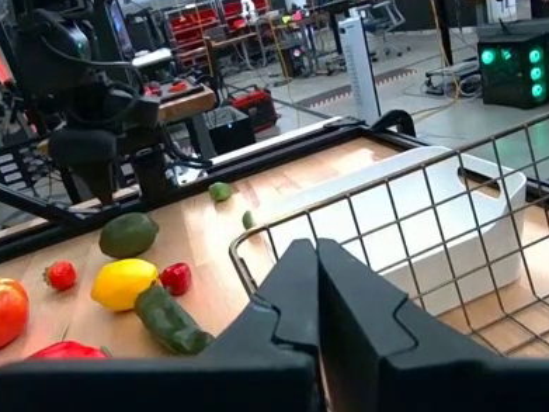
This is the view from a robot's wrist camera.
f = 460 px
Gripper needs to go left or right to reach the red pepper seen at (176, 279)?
Left for the red pepper seen at (176, 279).

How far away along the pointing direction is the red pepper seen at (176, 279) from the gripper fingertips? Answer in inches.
Roughly 12.0 inches ahead of the tips.

